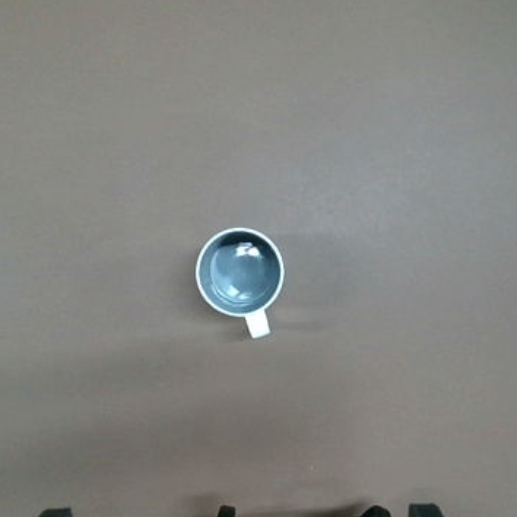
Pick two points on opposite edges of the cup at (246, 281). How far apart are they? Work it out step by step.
Actual span: about 8.5 cm
Opposite edges: (196, 268), (280, 291)
Span in the image = sqrt((280 - 196)^2 + (291 - 268)^2) = 87 px
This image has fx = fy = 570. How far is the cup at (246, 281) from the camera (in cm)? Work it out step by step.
Distance from the camera = focal length * actual span / span in the image = 570 * 8.5 / 87 = 55.7 cm
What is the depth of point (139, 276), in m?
0.620
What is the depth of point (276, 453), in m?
0.641
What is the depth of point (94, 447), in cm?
63.7
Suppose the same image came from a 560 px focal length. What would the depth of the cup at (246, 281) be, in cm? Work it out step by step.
Distance from the camera = focal length * actual span / span in the image = 560 * 8.5 / 87 = 54.7 cm
